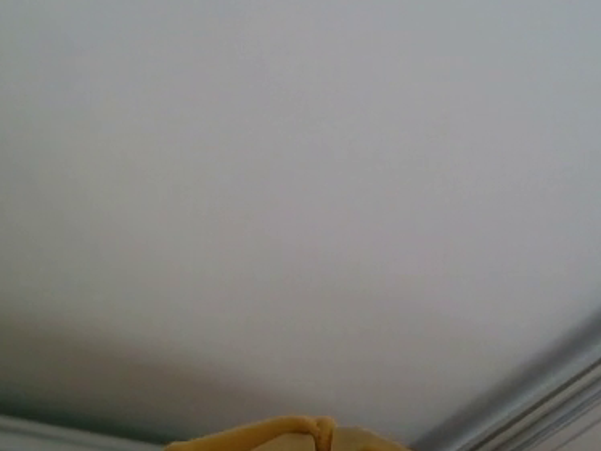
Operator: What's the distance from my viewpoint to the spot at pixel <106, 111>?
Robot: I'd say 0.511 meters.
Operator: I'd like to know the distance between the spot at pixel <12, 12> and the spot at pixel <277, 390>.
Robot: I'd say 0.572 meters.
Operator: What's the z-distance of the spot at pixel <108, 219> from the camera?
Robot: The camera is 0.583 meters from the spot at pixel <108, 219>.
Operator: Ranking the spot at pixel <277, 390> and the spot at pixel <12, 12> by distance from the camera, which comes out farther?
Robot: My answer is the spot at pixel <277, 390>.
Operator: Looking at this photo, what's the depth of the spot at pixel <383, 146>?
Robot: Around 0.609 meters.
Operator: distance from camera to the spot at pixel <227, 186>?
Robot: That's 0.593 meters.
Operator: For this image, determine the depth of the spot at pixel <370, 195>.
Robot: I'd say 0.648 meters.
